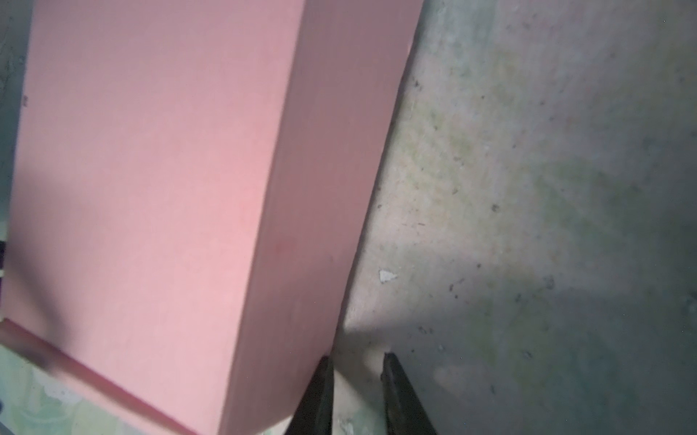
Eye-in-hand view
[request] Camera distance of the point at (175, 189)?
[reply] 0.067 m
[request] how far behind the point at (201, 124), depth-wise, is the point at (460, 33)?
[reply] 0.024 m
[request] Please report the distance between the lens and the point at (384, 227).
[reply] 0.096 m
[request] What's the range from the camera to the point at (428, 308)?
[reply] 0.092 m
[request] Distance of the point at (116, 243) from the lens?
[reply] 0.075 m
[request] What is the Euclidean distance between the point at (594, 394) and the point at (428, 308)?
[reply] 0.057 m
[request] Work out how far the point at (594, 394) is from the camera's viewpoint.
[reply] 0.080 m
